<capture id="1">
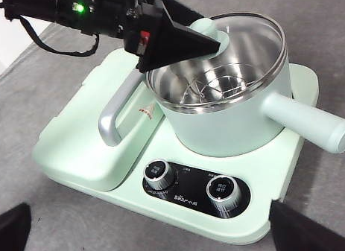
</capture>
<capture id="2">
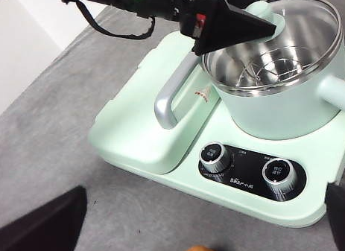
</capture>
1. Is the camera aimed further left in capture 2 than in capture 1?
Yes
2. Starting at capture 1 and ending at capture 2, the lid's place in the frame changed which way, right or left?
Right
